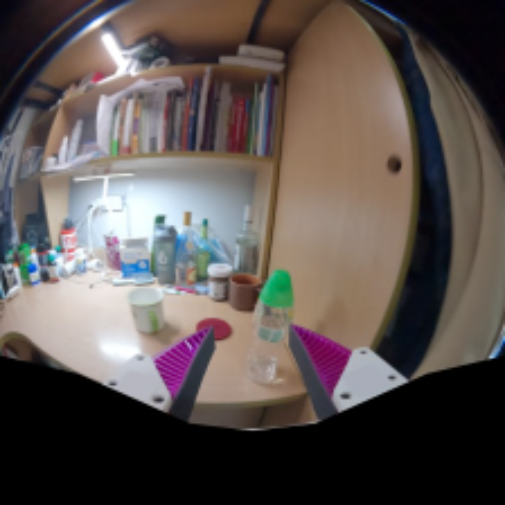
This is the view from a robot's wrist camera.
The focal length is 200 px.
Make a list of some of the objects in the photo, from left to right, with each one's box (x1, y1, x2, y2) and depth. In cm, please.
- blue and white box: [119, 237, 151, 277], 67.7 cm
- book: [119, 97, 135, 156], 47.6 cm
- white mug: [129, 289, 165, 334], 46.3 cm
- red round coaster: [196, 318, 232, 340], 48.3 cm
- clear glass bottle: [196, 219, 210, 282], 72.1 cm
- book: [214, 81, 230, 151], 52.1 cm
- brown mug: [228, 273, 264, 311], 57.6 cm
- clear glass bottle: [234, 205, 259, 275], 68.0 cm
- clear bottle with green cap: [248, 271, 293, 383], 28.6 cm

